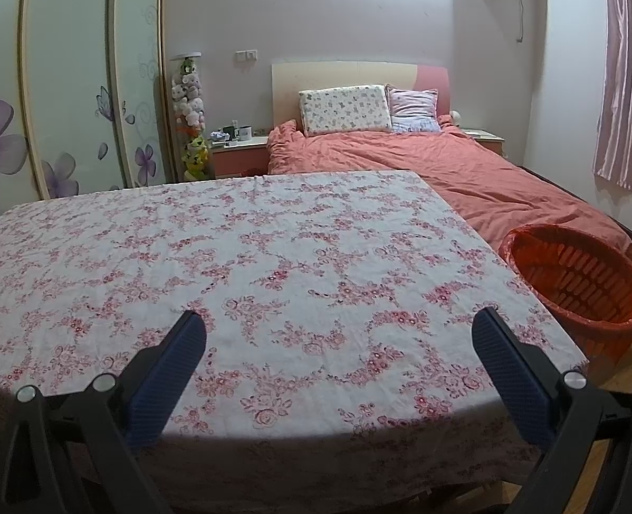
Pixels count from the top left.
distance camera the spot at pixel (85, 181)
I need it in m. Round it. Leave out the unit. 1.2
distance camera the spot at pixel (434, 437)
I need it in m. Round it. Leave out the unit. 0.2
distance camera the spot at pixel (373, 147)
I need it in m. Round it. Leave out the unit. 1.9
distance camera the spot at pixel (429, 68)
I need it in m. Round it. Leave out the unit. 2.3
distance camera the spot at pixel (198, 165)
I need it in m. Round it. Leave out the unit. 2.3
